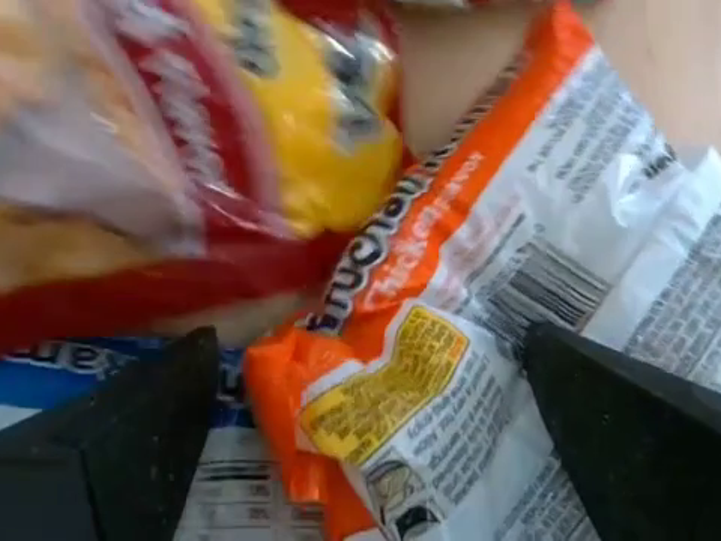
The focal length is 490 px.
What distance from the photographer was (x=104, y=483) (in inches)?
2.37

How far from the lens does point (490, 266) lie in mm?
100

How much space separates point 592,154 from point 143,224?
9.0 centimetres

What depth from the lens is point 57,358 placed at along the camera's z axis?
92 mm

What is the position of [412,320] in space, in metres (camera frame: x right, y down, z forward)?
(0.009, 0.009, 0.092)

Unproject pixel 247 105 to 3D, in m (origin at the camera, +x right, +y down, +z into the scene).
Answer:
(-0.021, -0.030, 0.087)

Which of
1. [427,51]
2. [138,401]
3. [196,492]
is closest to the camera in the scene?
[138,401]

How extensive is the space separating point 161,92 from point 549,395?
3.72 inches

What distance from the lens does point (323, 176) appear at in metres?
0.098

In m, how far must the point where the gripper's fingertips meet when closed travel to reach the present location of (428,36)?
0.095

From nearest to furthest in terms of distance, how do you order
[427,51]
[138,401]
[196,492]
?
[138,401] → [196,492] → [427,51]

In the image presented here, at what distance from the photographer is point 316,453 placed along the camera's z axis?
0.083 metres

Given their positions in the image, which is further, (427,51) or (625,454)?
(427,51)

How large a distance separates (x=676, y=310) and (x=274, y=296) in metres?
0.085

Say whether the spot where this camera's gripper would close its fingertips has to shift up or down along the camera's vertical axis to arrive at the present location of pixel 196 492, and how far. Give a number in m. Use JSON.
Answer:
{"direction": "down", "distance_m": 0.026}

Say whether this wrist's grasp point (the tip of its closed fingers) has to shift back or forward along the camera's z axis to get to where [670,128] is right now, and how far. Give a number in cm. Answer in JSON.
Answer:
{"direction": "forward", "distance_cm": 6.0}

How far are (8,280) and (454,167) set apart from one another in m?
0.085

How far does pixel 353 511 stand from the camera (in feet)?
0.281

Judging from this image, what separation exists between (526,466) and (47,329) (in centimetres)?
9.6

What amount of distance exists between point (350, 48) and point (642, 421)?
84 millimetres

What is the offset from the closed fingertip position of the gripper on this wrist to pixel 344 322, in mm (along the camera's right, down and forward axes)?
(-6, -9, -18)

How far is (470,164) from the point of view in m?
0.101

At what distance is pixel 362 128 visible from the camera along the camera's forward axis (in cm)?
10.1

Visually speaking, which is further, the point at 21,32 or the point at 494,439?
the point at 494,439

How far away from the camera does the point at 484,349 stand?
0.320 ft

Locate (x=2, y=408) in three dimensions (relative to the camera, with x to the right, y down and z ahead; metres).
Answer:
(-0.065, 0.025, 0.084)

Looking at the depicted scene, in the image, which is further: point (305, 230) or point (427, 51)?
point (427, 51)
